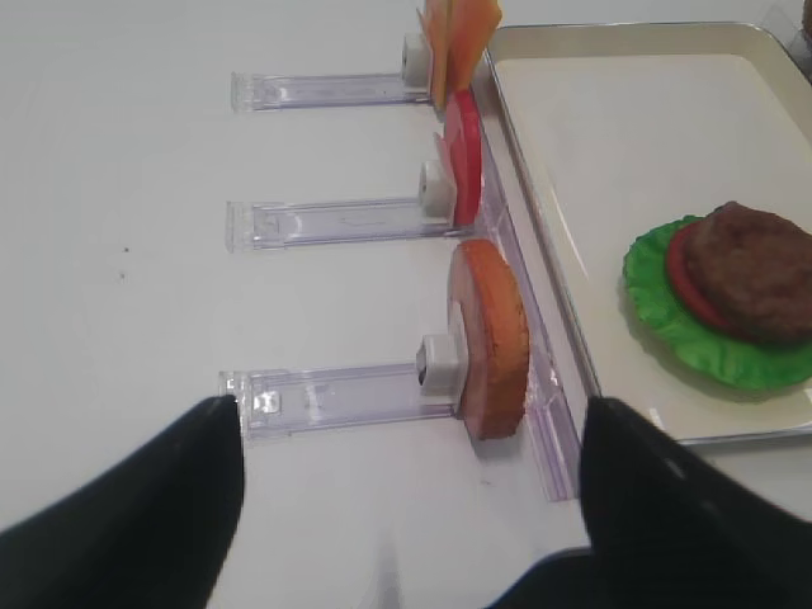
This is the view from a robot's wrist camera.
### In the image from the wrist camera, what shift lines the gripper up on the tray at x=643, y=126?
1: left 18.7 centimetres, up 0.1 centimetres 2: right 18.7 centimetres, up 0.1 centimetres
2

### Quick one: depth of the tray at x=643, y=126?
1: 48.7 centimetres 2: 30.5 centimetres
1

